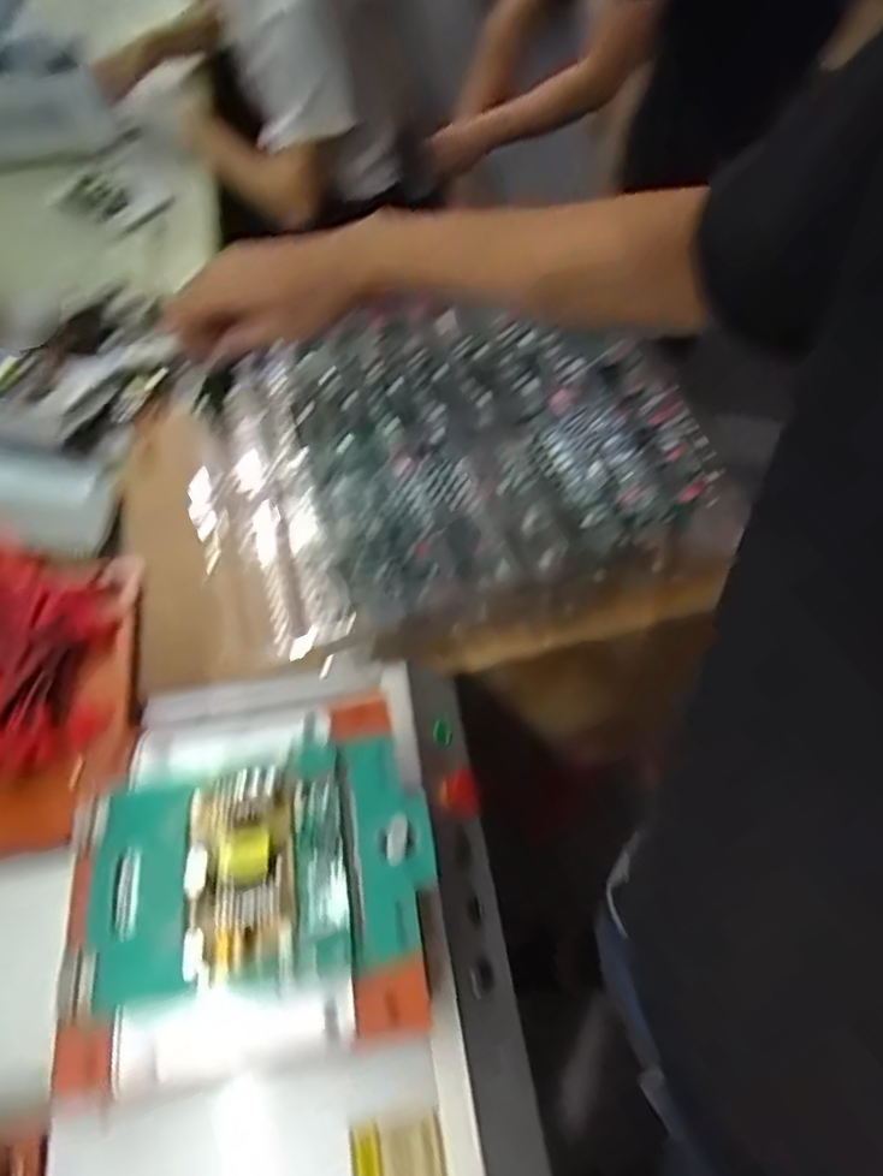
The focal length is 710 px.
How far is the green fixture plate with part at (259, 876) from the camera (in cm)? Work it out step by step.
Edge pixels: (87, 903), (435, 849)
Real span: about 20.3 cm
Span in the image = sqrt((435 - 87)^2 + (903 - 849)^2) = 352 px
Distance = focal length * real span / span in the image = 710 * 20.3 / 352 = 40.9 cm
